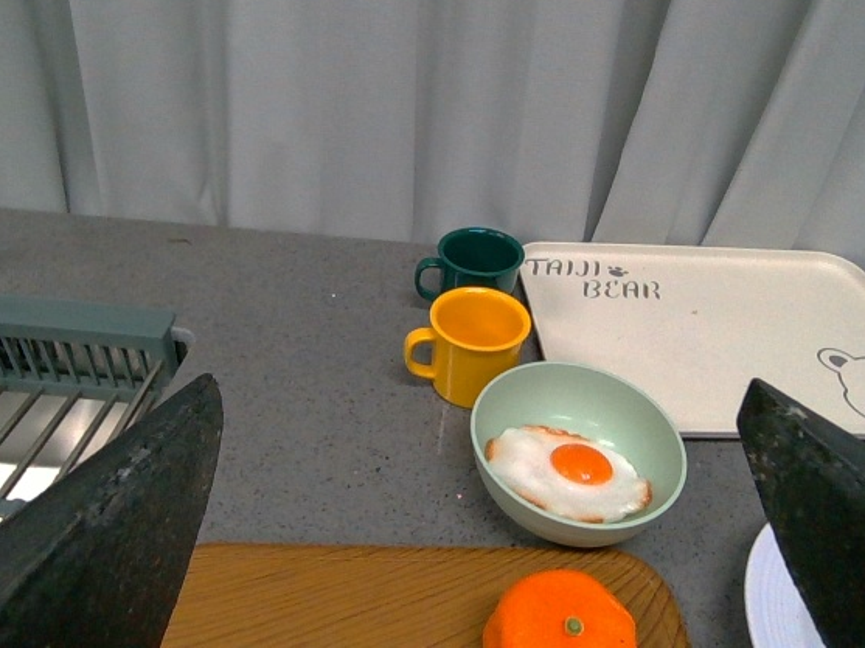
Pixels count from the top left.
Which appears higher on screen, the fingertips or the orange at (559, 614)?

the fingertips

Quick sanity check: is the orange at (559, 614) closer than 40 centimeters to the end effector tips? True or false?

true

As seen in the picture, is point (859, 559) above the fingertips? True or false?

false

